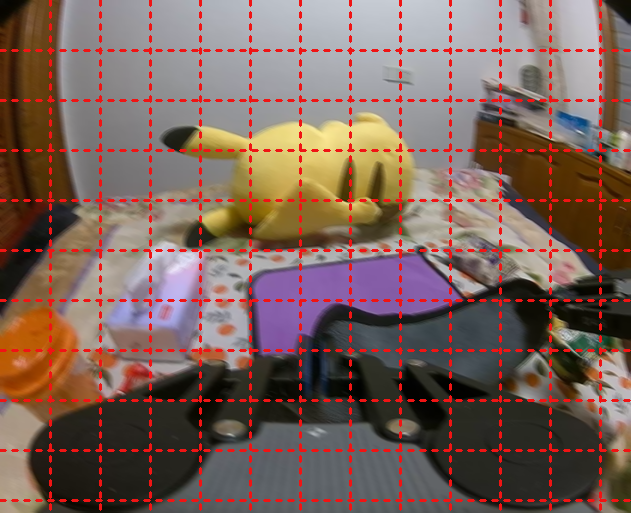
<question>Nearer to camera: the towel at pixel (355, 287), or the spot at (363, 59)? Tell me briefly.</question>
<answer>That's the towel at pixel (355, 287).</answer>
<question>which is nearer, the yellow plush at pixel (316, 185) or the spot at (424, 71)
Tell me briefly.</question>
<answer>The closer one is the yellow plush at pixel (316, 185).</answer>
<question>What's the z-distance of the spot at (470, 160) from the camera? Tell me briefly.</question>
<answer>Estimated at 171 cm.</answer>
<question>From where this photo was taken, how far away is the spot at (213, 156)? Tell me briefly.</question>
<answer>Somewhere near 51 cm.</answer>
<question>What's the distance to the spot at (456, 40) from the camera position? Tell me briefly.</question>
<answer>124 cm.</answer>
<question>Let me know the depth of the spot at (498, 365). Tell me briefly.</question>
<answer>23 cm.</answer>
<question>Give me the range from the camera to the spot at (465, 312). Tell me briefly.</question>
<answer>Estimated at 23 cm.</answer>
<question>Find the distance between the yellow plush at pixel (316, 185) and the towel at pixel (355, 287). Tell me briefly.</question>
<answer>Estimated: 18 cm.</answer>
